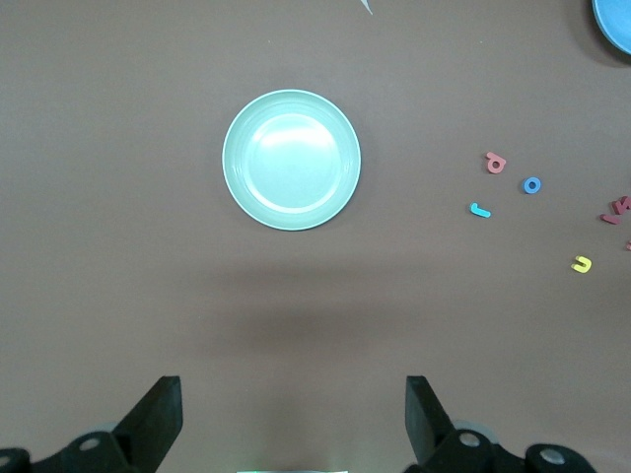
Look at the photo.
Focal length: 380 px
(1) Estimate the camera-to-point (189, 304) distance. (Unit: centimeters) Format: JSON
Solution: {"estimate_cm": 60.2}
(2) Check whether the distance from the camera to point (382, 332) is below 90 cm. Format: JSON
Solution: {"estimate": true}
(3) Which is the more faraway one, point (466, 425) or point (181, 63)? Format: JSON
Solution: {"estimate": "point (466, 425)"}
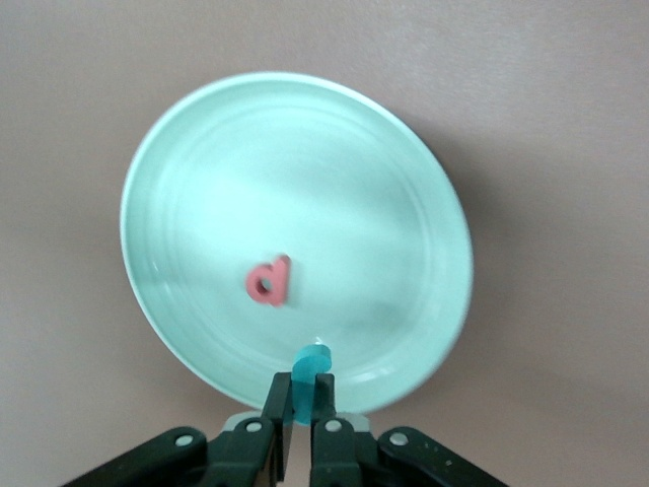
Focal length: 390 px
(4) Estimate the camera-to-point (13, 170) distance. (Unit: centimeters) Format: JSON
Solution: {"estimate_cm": 25.9}
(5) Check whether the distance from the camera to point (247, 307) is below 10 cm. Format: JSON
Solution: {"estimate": false}
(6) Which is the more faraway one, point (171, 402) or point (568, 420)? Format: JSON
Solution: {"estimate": "point (171, 402)"}
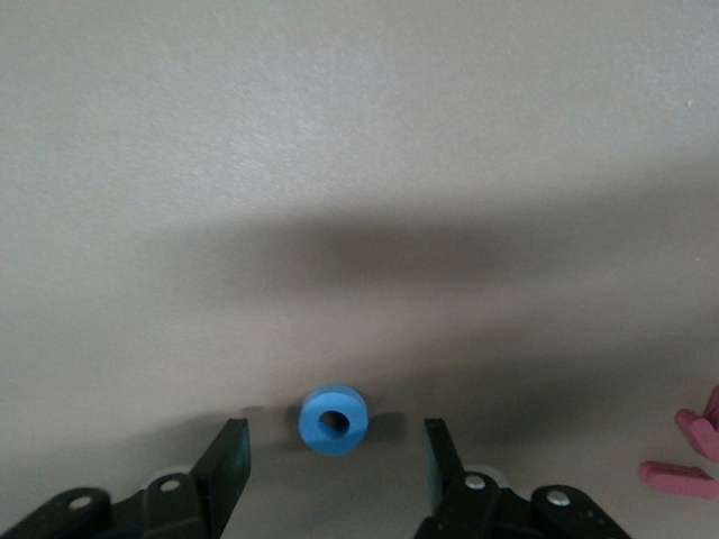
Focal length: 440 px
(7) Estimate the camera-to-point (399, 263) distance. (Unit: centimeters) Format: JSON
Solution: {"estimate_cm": 15.5}
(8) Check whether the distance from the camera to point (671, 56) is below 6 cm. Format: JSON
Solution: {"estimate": false}
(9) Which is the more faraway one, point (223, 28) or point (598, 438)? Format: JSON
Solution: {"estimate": "point (598, 438)"}
